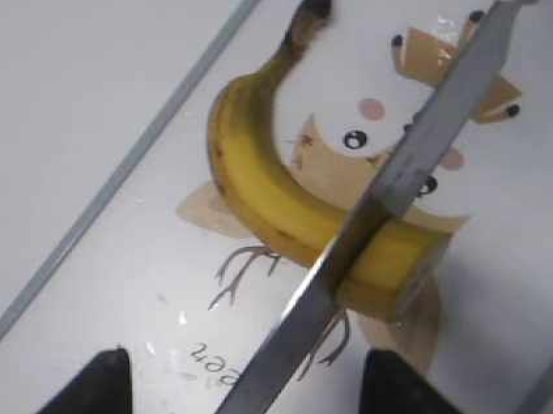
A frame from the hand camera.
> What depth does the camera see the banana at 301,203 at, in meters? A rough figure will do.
0.28
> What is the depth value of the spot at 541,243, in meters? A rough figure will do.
0.30
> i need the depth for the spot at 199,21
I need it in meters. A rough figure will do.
0.34
